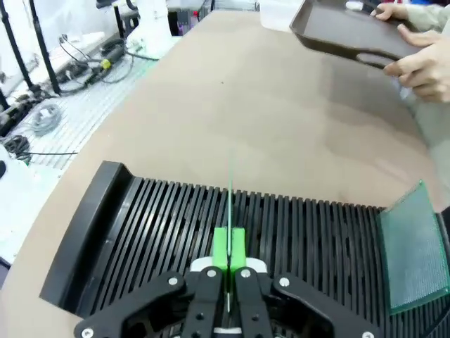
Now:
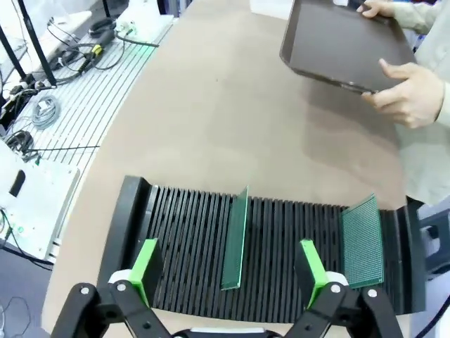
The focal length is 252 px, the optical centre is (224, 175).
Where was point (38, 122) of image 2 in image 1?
[37, 128]
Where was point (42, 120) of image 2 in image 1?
[41, 126]
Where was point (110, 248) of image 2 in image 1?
[67, 243]
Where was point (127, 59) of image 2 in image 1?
[135, 74]
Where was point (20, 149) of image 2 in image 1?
[14, 152]
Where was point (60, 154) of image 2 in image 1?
[54, 159]
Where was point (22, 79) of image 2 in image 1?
[28, 89]
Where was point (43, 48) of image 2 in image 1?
[51, 60]
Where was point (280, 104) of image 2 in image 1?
[295, 102]
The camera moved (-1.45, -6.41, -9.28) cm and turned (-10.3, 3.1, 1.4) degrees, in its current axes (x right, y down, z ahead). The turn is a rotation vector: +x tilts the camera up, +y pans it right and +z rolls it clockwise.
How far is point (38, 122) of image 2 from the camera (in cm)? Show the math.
Match in image 1: (37, 128)
Lens distortion: too large to triangulate
Depth by eye ≈ 64.5 cm
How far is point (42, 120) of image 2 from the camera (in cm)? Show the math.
Match in image 1: (41, 126)
Lens distortion: too large to triangulate
Depth by eye ≈ 64.9 cm
